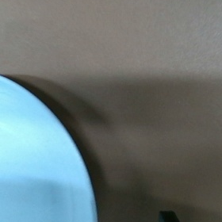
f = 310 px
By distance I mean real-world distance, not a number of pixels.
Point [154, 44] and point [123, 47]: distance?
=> About 2.0 cm.
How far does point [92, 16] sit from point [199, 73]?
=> Straight line: 7.9 cm.
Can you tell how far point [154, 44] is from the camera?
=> Estimated at 19.5 cm.
